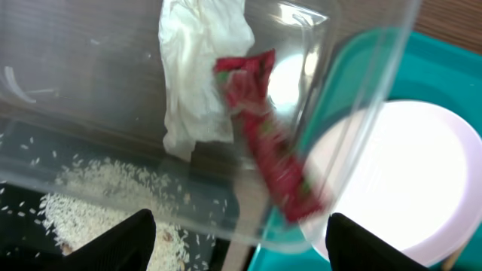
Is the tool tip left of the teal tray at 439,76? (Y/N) Y
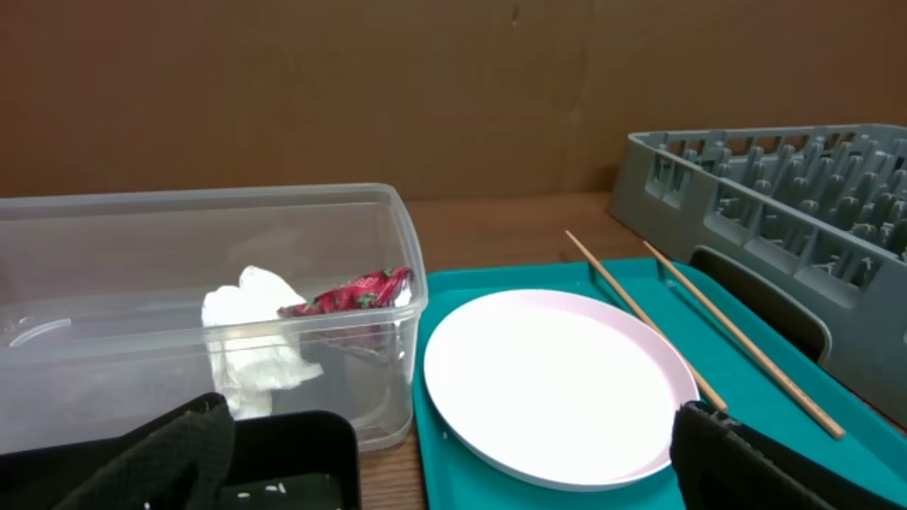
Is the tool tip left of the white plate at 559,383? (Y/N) Y
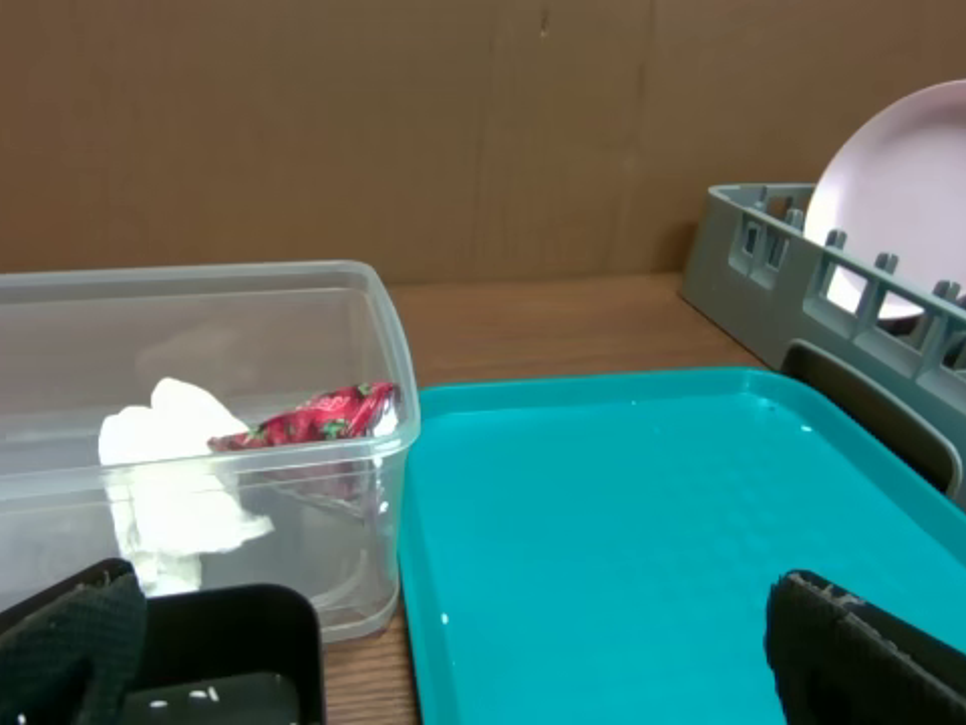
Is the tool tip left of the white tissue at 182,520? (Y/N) N
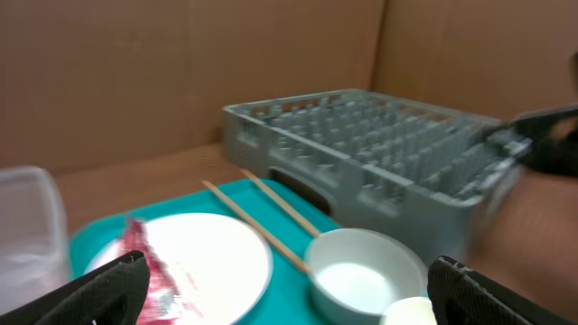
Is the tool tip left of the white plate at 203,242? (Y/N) N
